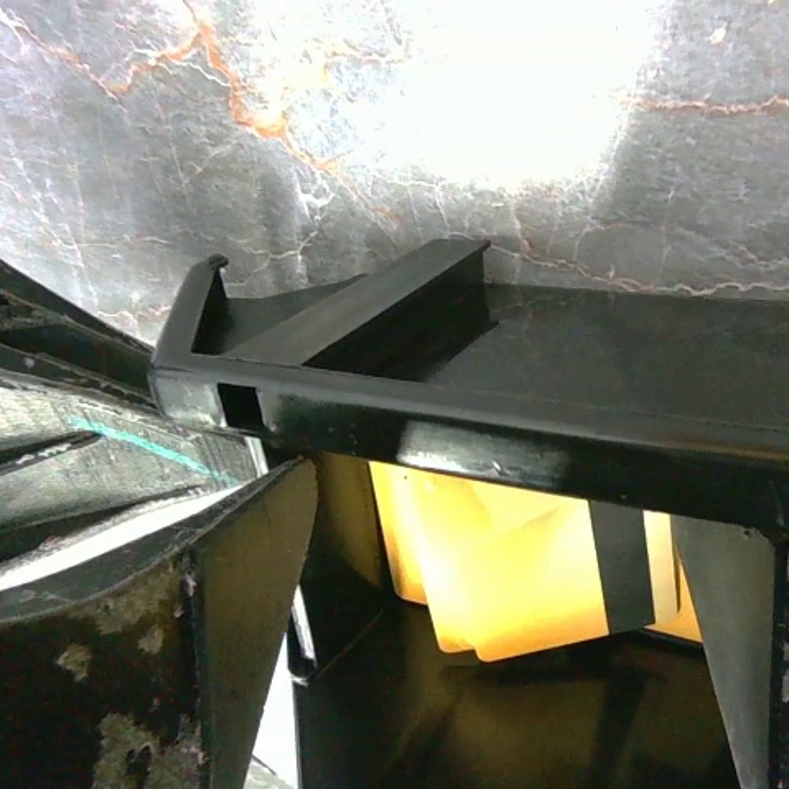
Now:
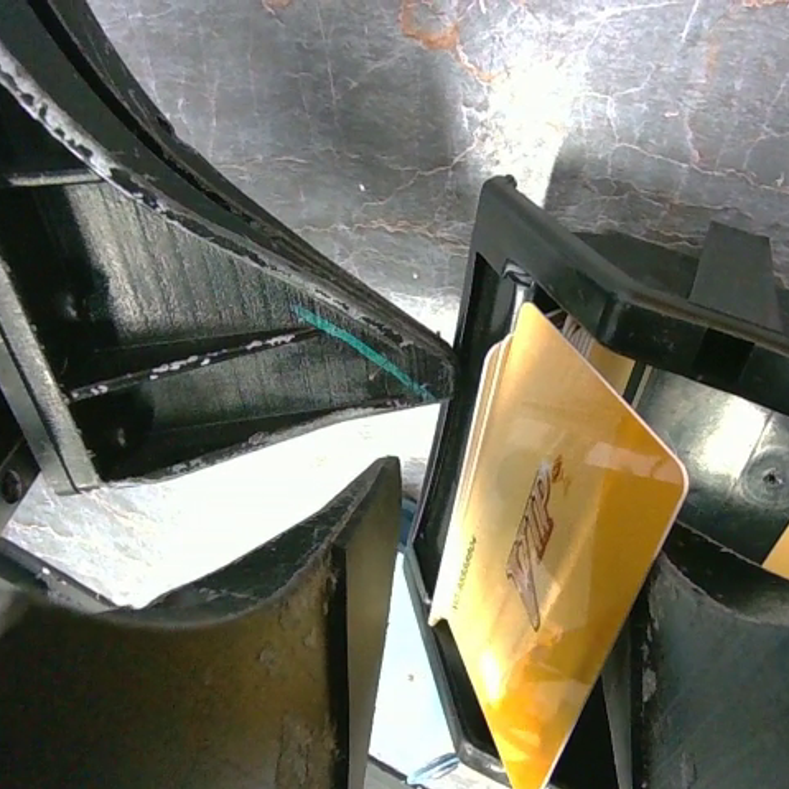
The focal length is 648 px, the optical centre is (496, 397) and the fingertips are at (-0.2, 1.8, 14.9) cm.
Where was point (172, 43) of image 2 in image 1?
[30, 126]
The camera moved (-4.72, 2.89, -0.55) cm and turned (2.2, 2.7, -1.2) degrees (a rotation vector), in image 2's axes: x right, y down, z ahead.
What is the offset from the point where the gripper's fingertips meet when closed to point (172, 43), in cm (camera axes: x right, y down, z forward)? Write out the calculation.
Same point in image 1: (30, 126)
Lens distortion: small
Without the rotation = (30, 126) rotated by (-2.2, -2.7, 1.2) degrees = (-4, 136)
Shift in x = -4 - 172 = -176 px
Pixels from centre = -4 - 496 = -500 px
Depth = (focal length * move right - pixels from centre * move ahead) / shift = (648 * (-4.72) - (-500) * (-0.55)) / (-176) = (-3058.56 - 275) / (-176) = -3333.56 / (-176) = 18.9 cm
Right of the camera ≈ -9.5 cm
Down from the camera ≈ -10.4 cm
From the fingertips = (right, down, depth) - fingertips = (-9.5, -10.4, 18.9) - (-0.2, 1.8, 14.9) = (-9.3, -12.2, 4.0) cm
Between the fingers? no
